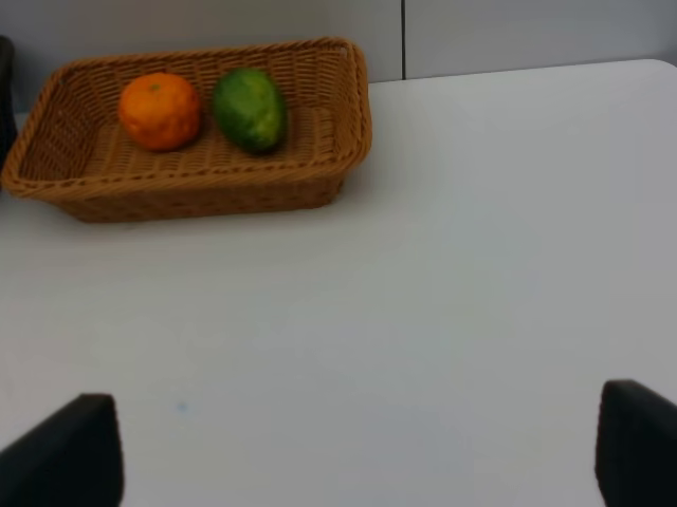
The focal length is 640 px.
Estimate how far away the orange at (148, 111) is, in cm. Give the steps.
Actual size ≈ 7.2 cm
Endpoints: (119, 111), (200, 111)
Size in the image = 200 - 119 = 81 px
Depth = focal length · actual size / size in the image = 640 · 7.2 / 81 = 56.9 cm
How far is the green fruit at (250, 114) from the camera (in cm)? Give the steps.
Actual size ≈ 7.6 cm
Endpoints: (250, 69), (250, 152)
Size in the image = 152 - 69 = 83 px
Depth = focal length · actual size / size in the image = 640 · 7.6 / 83 = 58.6 cm
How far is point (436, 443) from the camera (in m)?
0.381
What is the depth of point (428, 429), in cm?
38.7
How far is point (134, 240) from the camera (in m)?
0.530
